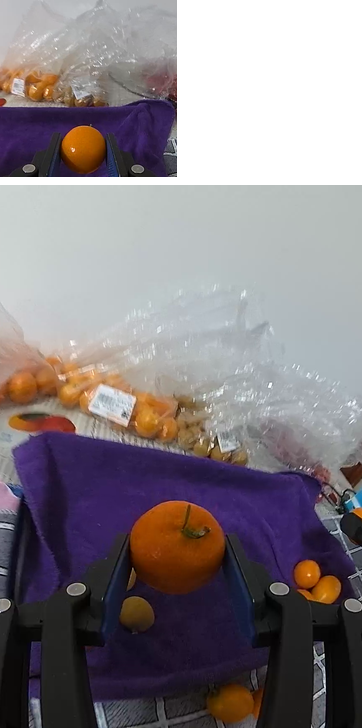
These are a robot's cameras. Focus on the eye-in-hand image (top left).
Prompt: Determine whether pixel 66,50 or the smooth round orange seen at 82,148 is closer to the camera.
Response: the smooth round orange seen at 82,148

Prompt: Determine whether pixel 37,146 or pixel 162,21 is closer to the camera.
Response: pixel 162,21

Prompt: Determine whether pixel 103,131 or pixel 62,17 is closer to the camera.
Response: pixel 103,131

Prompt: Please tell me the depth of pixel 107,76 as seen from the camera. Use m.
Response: 0.293 m

